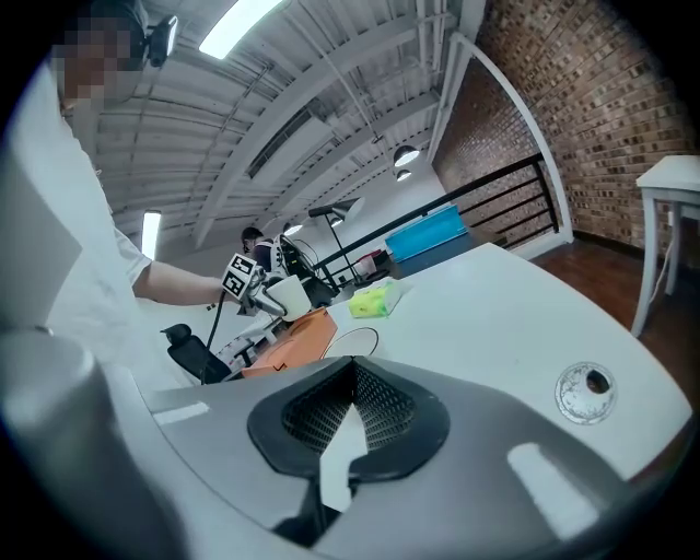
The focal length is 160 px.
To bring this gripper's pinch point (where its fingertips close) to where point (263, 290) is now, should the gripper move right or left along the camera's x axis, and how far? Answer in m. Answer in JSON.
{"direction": "left", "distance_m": 0.221}

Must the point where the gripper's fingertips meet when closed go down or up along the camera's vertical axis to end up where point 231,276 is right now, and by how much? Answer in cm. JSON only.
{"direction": "up", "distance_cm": 5.1}

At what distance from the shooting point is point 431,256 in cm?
66.6

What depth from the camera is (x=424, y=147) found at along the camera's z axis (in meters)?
4.395

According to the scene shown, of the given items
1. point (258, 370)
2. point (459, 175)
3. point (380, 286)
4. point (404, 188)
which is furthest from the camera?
point (404, 188)

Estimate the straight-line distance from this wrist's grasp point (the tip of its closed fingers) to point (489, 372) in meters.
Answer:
0.182

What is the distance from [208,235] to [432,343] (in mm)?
4857

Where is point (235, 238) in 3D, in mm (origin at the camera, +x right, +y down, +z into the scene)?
(-3152, -990, 3884)

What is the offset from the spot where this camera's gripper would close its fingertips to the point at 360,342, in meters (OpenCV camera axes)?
(0.019, 0.040, 0.110)

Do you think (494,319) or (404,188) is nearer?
(494,319)

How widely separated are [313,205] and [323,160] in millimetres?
2156

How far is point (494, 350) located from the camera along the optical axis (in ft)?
0.530

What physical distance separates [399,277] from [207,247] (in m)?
4.509

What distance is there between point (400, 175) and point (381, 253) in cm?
486.4

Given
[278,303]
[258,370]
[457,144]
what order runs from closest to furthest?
[258,370] < [278,303] < [457,144]

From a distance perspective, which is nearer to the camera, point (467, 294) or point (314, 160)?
point (467, 294)

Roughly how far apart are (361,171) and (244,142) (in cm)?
382.9

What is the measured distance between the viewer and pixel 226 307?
3210mm

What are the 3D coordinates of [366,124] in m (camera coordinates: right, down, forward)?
(0.309, -3.124, 2.687)

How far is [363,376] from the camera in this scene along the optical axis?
0.292 ft

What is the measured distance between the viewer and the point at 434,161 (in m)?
4.704

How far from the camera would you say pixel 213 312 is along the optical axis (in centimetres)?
292.7

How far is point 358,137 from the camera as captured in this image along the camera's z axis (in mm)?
2876

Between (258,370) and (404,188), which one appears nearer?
(258,370)

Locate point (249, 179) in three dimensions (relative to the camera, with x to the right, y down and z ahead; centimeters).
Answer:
(-195.5, -183.4, 260.8)

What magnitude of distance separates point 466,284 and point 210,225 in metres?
3.951

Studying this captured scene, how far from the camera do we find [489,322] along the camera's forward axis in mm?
206
